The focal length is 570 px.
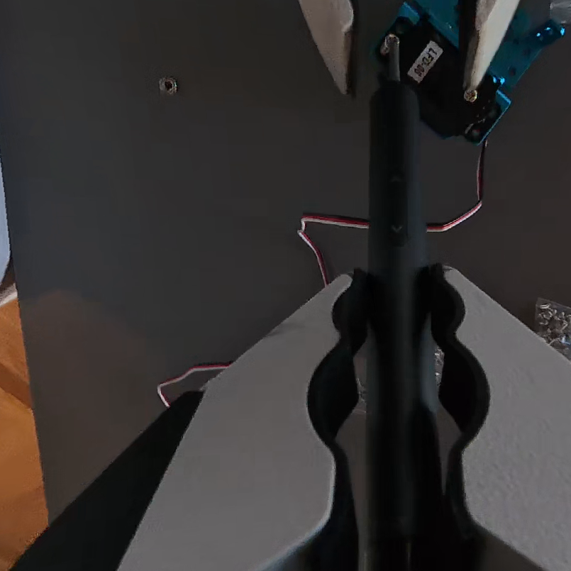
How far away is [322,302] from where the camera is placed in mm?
120

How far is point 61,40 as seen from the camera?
282mm

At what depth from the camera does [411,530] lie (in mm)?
99

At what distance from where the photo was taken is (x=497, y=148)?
0.895 ft

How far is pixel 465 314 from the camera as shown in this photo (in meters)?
0.11

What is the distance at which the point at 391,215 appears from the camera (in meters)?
0.15

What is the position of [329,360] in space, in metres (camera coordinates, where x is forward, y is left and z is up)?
(0.101, -0.009, -0.014)

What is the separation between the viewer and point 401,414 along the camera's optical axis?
0.372 feet

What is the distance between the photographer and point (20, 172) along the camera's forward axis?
0.31m

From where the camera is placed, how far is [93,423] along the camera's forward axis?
14.99 inches
